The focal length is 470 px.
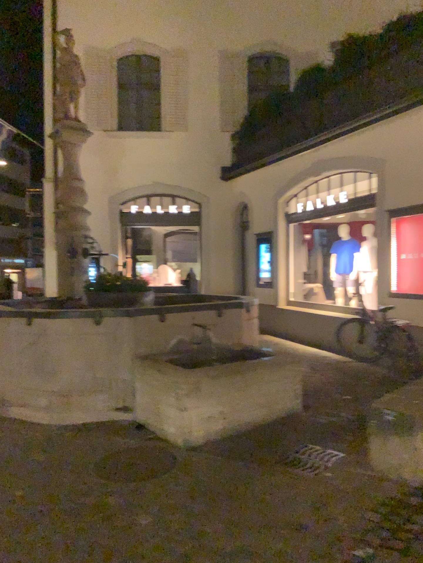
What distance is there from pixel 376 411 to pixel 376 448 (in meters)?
0.51

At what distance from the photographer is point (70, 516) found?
2.91 m

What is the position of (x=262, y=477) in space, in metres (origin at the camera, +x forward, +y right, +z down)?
(3.38, 0.37, 1.45)

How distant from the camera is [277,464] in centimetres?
359

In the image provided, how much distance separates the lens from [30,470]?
3574mm

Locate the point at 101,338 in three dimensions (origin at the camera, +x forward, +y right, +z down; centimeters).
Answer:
(470, -109, 63)

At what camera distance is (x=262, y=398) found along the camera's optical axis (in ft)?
14.2

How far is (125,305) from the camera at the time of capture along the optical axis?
4.77 m

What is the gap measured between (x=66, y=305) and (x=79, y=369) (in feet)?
2.13

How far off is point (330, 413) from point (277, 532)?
77.0 inches

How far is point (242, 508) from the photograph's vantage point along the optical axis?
2965 millimetres

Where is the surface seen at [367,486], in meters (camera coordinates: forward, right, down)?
(3.18, 1.06, 1.42)

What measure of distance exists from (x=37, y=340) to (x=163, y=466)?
1908 mm

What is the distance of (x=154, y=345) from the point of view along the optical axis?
4906 mm

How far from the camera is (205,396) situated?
4020 mm

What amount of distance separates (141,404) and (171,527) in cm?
160

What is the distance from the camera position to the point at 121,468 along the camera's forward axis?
3545 millimetres
